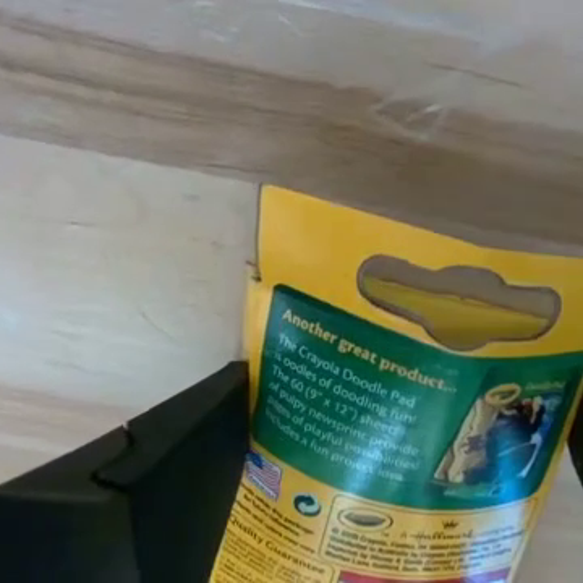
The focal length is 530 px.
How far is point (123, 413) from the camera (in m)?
0.115
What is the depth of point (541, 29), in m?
0.083
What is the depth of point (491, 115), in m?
0.089
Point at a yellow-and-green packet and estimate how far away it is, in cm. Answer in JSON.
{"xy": [429, 404], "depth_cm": 8.4}
